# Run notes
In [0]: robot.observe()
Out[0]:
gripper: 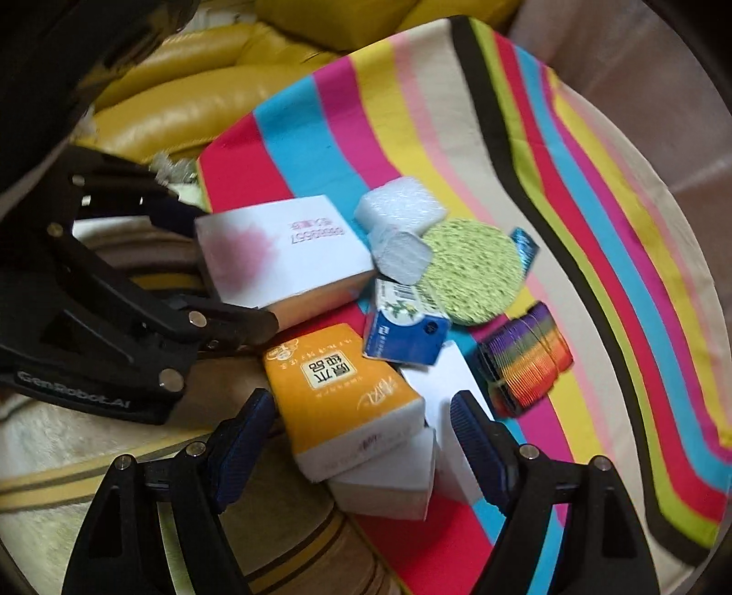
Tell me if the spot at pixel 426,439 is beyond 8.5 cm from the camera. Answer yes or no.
Yes

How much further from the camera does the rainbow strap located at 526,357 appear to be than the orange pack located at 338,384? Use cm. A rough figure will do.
5 cm

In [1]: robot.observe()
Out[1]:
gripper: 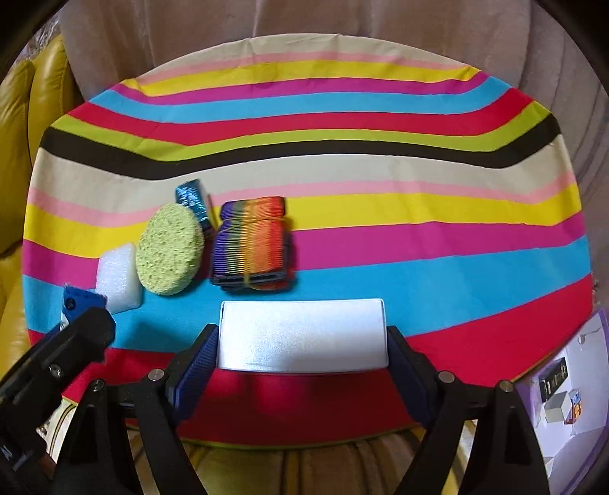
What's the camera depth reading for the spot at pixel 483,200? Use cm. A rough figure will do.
23 cm

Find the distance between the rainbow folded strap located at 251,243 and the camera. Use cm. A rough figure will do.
16 cm

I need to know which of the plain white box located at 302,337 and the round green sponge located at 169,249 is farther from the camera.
The round green sponge

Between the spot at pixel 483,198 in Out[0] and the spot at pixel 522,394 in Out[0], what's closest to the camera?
The spot at pixel 522,394 in Out[0]

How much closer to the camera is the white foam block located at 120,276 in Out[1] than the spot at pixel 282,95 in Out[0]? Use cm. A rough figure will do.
4 cm

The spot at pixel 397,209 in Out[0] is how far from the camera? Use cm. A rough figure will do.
19 cm

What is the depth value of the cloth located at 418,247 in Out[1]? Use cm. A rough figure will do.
20 cm

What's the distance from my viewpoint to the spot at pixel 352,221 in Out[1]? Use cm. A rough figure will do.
22 cm

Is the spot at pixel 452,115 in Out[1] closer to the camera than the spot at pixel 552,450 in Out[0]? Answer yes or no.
No

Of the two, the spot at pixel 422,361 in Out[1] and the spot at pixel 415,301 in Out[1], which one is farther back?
The spot at pixel 415,301 in Out[1]

